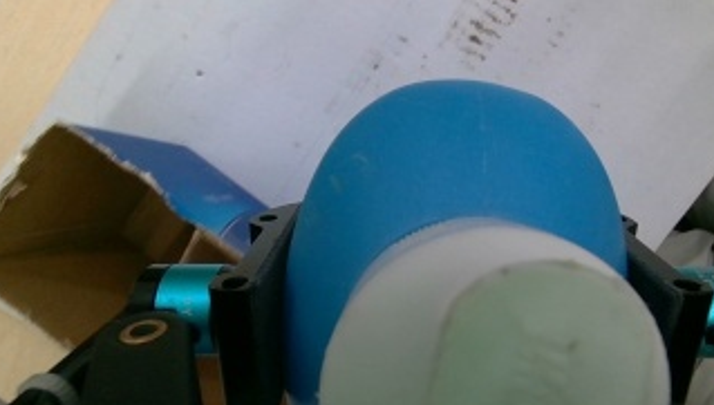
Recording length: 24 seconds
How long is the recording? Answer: The recording is 24 seconds long.
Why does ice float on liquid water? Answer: Ice floats because it is less dense than liquid water.
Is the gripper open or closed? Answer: Closed around an object
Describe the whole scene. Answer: A black gripper with teal metal parts holds a rounded blue object with a whitish, pale green-tinged top close to the camera. Behind it is a white surface with dark smudges, and to the left is an open cardboard box that is blue on the outside. Some light wood-coloured surface shows at the left.
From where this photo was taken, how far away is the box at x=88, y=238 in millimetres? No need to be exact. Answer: 387 millimetres.
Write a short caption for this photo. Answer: Wrist view of a gripped object
